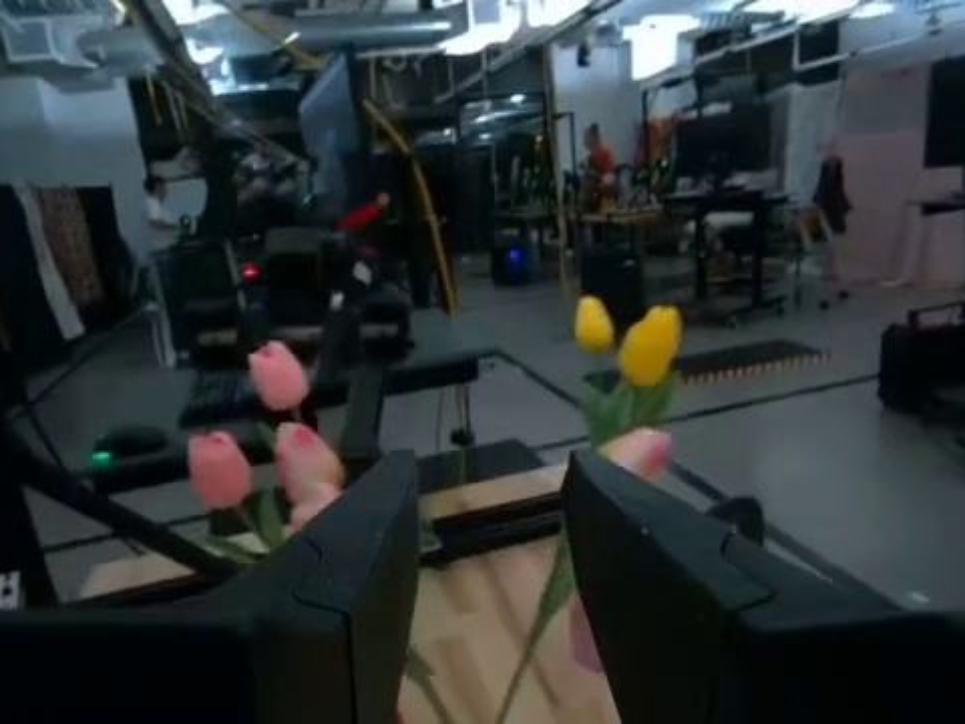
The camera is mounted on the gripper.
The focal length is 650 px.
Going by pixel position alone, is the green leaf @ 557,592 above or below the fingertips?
The green leaf @ 557,592 appears below the fingertips in the photo.
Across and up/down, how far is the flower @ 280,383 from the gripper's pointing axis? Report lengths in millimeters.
It's 125 mm left and 123 mm down.
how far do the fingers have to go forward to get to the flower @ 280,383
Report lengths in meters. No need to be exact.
0.34 m or so.
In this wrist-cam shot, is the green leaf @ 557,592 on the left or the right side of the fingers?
That's right.
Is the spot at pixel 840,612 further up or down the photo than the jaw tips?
In the photo, the spot at pixel 840,612 appears further down.
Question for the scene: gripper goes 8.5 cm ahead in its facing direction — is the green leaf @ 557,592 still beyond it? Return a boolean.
True
